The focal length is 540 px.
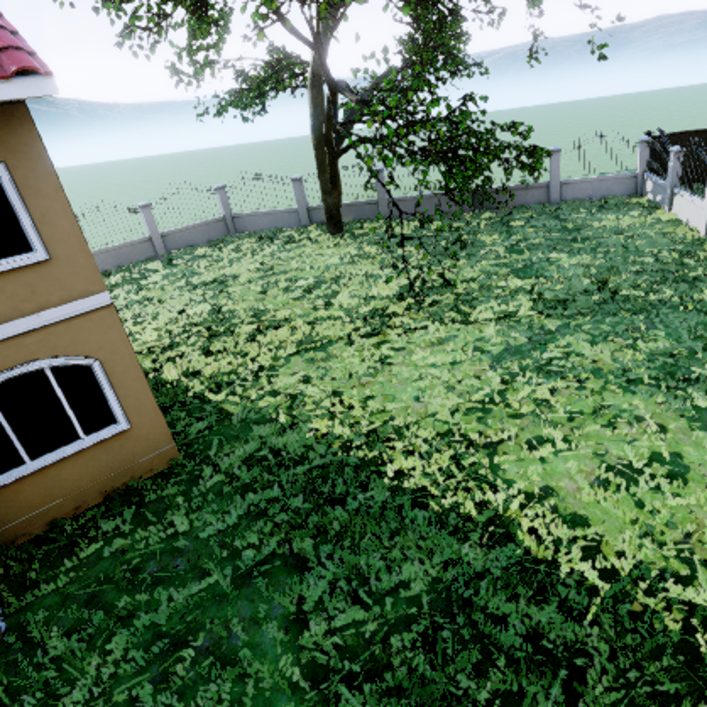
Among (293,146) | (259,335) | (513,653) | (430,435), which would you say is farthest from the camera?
(293,146)

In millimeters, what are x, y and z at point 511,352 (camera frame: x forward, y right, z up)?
(12127, 3677, 10)

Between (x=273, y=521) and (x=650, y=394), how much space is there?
7.25 m

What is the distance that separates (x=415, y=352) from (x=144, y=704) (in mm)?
8721

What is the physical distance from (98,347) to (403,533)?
18.8ft

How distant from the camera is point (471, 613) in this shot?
6.38 metres

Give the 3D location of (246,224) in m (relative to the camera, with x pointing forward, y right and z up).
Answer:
(27.24, -4.93, 6.09)

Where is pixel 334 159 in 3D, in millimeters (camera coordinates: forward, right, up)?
(21829, -611, 7457)

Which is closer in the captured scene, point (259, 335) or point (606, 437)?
point (606, 437)

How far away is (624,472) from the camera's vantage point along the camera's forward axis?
810 centimetres

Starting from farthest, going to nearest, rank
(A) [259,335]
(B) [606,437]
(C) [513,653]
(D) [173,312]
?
(D) [173,312], (A) [259,335], (B) [606,437], (C) [513,653]

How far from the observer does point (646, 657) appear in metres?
5.56

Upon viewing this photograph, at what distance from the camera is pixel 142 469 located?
407 inches

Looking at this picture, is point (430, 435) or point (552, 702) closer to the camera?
point (552, 702)

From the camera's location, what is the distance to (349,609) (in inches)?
259

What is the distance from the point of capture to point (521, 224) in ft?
69.7

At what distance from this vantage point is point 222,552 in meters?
8.27

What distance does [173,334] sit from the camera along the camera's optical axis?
16.5 metres

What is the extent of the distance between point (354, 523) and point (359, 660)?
7.12 feet

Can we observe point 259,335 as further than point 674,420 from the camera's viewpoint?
Yes

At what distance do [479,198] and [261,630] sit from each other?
68.4ft

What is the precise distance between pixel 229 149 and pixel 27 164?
73.1m

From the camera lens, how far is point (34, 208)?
8.48 metres
